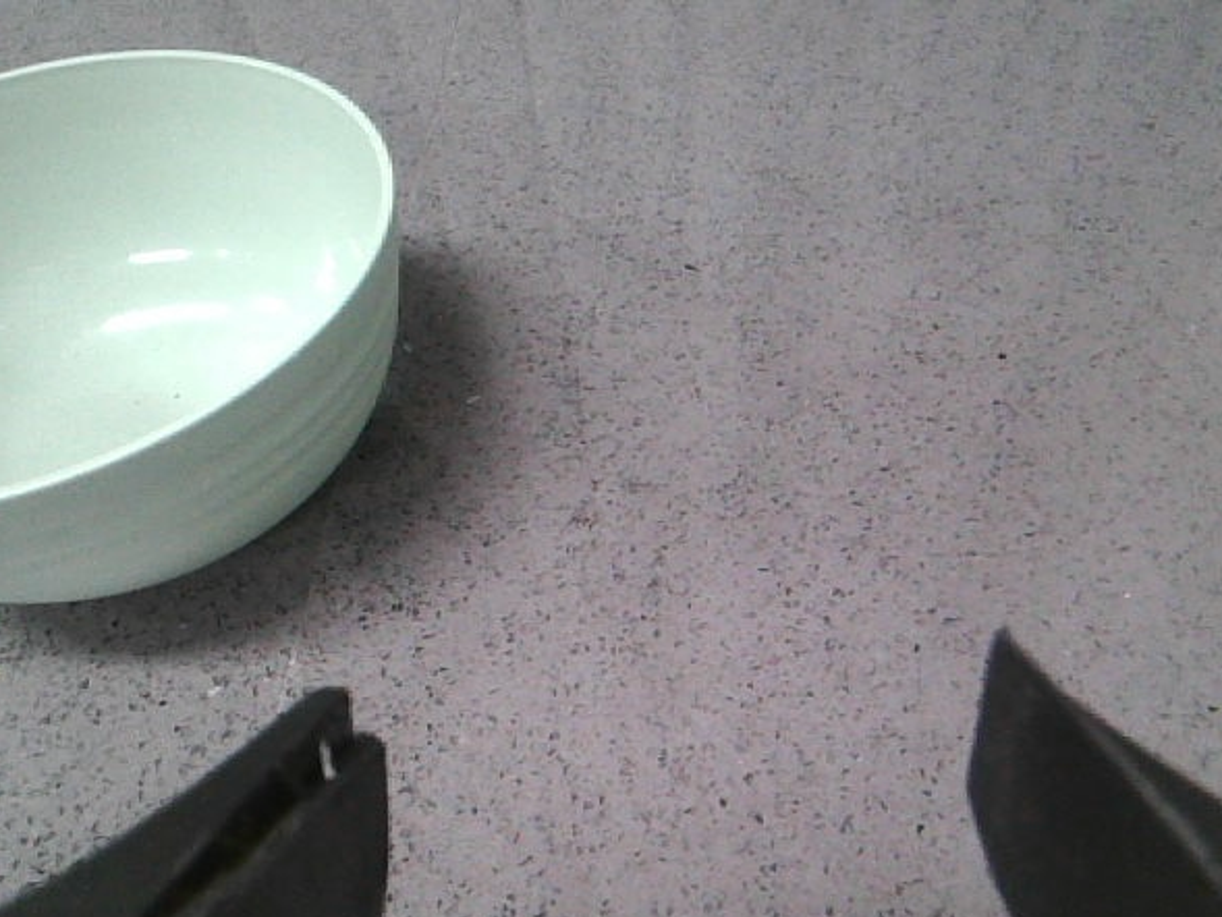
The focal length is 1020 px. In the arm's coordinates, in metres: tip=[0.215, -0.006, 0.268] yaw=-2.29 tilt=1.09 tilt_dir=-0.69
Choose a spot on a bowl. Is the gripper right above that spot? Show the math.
Bowl: pixel (198, 239)
Going straight down, the gripper lands: below the image
Offset right in the image ~ -0.175 m
Offset up in the image ~ 0.262 m
Image right, in the arm's axes = (cos(yaw), sin(yaw)) = (cos(-2.29), sin(-2.29)) = (-0.659, -0.752)
Image up, in the arm's axes = (-sin(yaw), cos(yaw)) = (0.752, -0.659)
Move = offset right * image right + offset up * image up = -0.175 * (-0.659, -0.752) + 0.262 * (0.752, -0.659) = (0.312, -0.041) m
Target = tip + move = (0.215, -0.006) + (0.312, -0.041) = (0.527, -0.047) m
Length of the move = sqrt(0.312**2 + (-0.041)**2) = 0.315 m
Lined up (within 0.02 m)? 0.315 >= 0.02, so no
